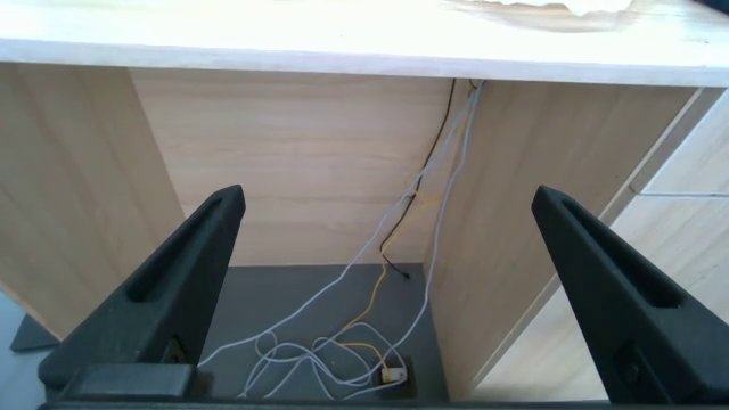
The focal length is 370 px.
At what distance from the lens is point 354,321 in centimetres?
110.3

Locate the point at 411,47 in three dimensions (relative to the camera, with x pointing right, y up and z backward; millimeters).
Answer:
(43, 143, -320)

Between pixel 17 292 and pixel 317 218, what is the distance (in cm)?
66.2

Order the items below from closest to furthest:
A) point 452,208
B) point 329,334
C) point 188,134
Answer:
point 188,134 → point 452,208 → point 329,334

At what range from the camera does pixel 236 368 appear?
3.312ft

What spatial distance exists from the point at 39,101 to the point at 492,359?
0.87 m

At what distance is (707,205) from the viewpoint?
0.44m

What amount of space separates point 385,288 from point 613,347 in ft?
3.60

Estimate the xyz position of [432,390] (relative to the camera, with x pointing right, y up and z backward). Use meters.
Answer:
(0.190, -0.473, -1.020)

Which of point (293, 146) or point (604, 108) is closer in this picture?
point (604, 108)

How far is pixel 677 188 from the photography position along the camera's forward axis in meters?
0.42

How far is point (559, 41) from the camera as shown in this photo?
34.1 centimetres

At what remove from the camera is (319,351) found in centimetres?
104.9

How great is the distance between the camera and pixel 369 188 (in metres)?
1.00

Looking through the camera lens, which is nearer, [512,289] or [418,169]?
[512,289]

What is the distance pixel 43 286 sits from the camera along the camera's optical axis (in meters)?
0.54

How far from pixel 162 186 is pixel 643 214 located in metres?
0.91

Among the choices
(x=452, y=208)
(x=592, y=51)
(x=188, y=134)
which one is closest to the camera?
(x=592, y=51)

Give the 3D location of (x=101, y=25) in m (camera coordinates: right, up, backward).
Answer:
(-0.206, 0.151, -0.298)

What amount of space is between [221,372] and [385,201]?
2.070 ft

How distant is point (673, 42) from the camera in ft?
1.15

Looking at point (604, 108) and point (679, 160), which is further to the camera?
point (604, 108)

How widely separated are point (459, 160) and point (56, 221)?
30.55 inches
